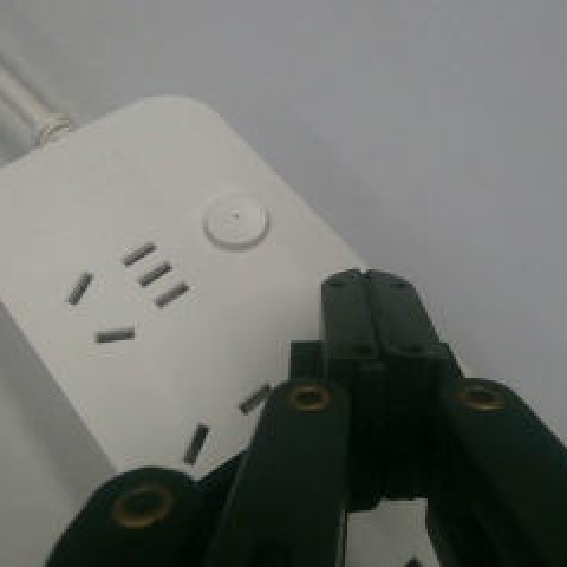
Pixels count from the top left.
distance from camera to the round button at (235, 220)?
Answer:
Roughly 12 cm.
